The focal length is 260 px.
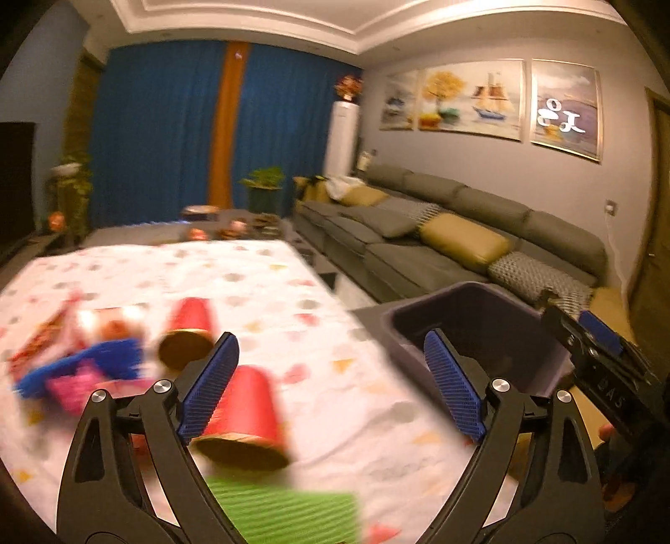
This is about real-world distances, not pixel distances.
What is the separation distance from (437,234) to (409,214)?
0.360 m

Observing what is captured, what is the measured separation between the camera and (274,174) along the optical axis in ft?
4.589

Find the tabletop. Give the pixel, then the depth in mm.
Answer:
(293, 318), 364 mm

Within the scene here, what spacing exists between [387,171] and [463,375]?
2813mm

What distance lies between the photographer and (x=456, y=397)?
0.242 feet

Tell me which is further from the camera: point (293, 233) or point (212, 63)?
point (212, 63)

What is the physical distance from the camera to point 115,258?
1.381ft

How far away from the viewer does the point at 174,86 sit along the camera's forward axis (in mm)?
2032

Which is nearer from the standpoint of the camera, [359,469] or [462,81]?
[359,469]

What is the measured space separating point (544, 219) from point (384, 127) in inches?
88.46

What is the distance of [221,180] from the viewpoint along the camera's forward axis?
2.794 meters

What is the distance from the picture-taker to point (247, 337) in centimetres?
30.8

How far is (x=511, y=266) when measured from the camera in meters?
1.217

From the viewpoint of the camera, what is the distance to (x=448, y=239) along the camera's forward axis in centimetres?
161.0

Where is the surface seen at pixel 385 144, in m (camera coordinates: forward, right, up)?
(2.829, 0.657, 1.500)

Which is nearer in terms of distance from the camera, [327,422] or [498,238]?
[327,422]

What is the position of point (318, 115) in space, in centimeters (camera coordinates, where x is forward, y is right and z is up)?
(304.8, -19.3, 206.5)

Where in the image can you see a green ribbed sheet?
(285, 509)

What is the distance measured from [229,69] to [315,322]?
133.40 inches
